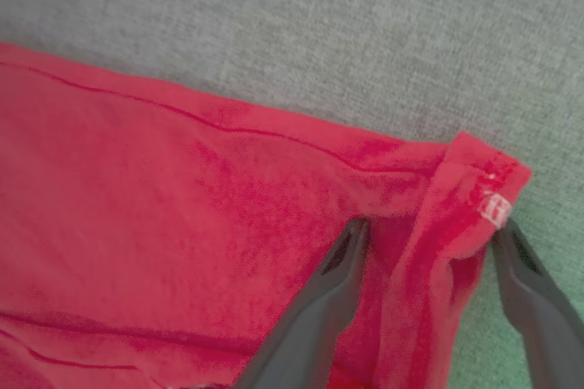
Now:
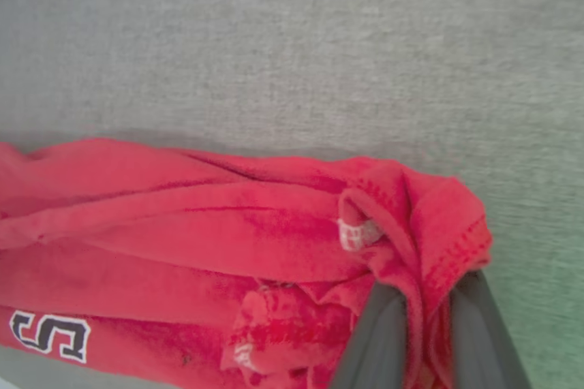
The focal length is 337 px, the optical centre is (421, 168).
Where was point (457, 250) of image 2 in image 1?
moved
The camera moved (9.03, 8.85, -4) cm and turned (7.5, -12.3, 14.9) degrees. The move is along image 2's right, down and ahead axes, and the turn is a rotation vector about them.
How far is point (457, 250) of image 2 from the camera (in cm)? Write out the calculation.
Same point in image 1: it moved, so can't triangulate
Depth by eye ≈ 7.5 cm
